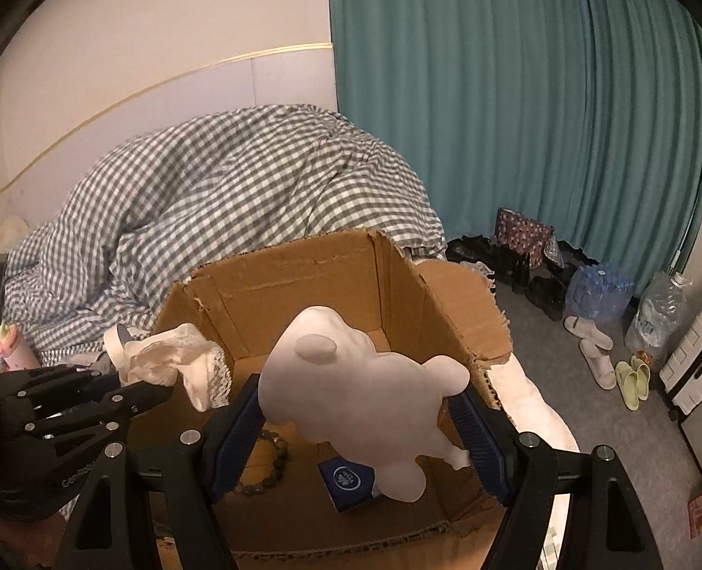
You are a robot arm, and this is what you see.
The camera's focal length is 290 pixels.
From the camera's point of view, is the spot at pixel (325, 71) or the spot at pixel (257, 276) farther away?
the spot at pixel (325, 71)
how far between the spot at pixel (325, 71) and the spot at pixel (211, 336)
1135 mm
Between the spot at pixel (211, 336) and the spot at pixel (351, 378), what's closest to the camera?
the spot at pixel (351, 378)
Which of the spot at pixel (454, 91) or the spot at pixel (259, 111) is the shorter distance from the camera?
the spot at pixel (259, 111)
